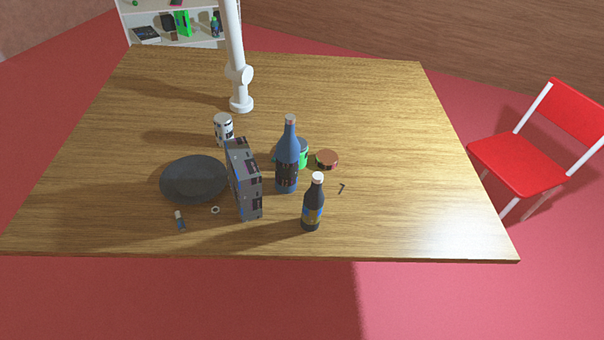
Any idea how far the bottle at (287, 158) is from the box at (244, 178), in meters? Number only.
0.16

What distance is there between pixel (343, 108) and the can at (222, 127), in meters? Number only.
0.57

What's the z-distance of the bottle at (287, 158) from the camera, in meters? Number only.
0.98

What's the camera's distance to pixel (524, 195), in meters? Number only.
1.71

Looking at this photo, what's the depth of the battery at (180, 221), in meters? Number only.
0.98

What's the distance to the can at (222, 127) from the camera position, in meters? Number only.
1.15

